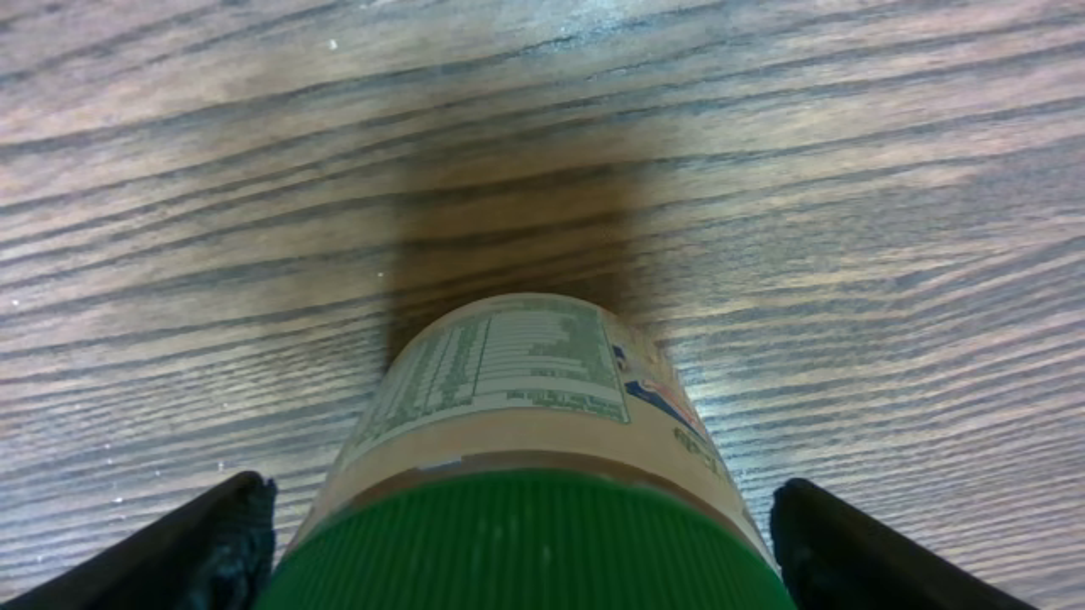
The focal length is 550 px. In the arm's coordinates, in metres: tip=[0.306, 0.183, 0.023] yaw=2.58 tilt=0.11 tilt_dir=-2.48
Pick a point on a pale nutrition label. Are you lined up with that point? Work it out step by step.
Pale nutrition label: at (521, 354)
Spot straight below the gripper: (532, 412)
Gap right in the picture ≈ -0.003 m
Gap up in the picture ≈ 0.029 m
Picture right, in the arm's axes = (cos(yaw), sin(yaw)) = (cos(2.58), sin(2.58)) = (-0.846, 0.533)
Picture up, in the arm's axes = (-sin(yaw), cos(yaw)) = (-0.533, -0.846)
Move = gap right × picture right + gap up × picture up = -0.003 × (-0.846, 0.533) + 0.029 × (-0.533, -0.846) = (-0.013, -0.026) m
Target = tip + move = (0.306, 0.183) + (-0.013, -0.026) = (0.293, 0.157) m
Distance to move = √((-0.013)² + (-0.026)²) = 0.029 m
Lined up (within 0.02 m)? 0.029 ≥ 0.02, so no
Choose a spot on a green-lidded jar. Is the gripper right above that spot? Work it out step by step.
Green-lidded jar: at (529, 490)
Spot straight below the gripper: (532, 412)
Gap right in the picture ≈ -0.003 m
Gap up in the picture ≈ 0.027 m, after correcting for the viewing angle (in raw pixels, the point is below the landing spot)
Picture right, in the arm's axes = (cos(yaw), sin(yaw)) = (cos(2.58), sin(2.58)) = (-0.846, 0.533)
Picture up, in the arm's axes = (-sin(yaw), cos(yaw)) = (-0.533, -0.846)
Move = gap right × picture right + gap up × picture up = -0.003 × (-0.846, 0.533) + 0.027 × (-0.533, -0.846) = (-0.012, -0.024) m
Target = tip + move = (0.306, 0.183) + (-0.012, -0.024) = (0.294, 0.159) m
Distance to move = √((-0.012)² + (-0.024)²) = 0.027 m
Lined up (within 0.02 m)? 0.027 ≥ 0.02, so no
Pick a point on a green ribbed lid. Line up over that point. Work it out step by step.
Green ribbed lid: at (514, 539)
Spot straight below the gripper: (532, 412)
Gap right in the picture ≈ -0.003 m
Gap up in the picture ≈ 0.025 m, after correcting for the viewing angle (in raw pixels, the point is below the landing spot)
Picture right, in the arm's axes = (cos(yaw), sin(yaw)) = (cos(2.58), sin(2.58)) = (-0.846, 0.533)
Picture up, in the arm's axes = (-sin(yaw), cos(yaw)) = (-0.533, -0.846)
Move = gap right × picture right + gap up × picture up = -0.003 × (-0.846, 0.533) + 0.025 × (-0.533, -0.846) = (-0.011, -0.023) m
Target = tip + move = (0.306, 0.183) + (-0.011, -0.023) = (0.295, 0.160) m
Distance to move = √((-0.011)² + (-0.023)²) = 0.025 m
Lined up before moving (within 0.02 m)? 0.025 ≥ 0.02, so no
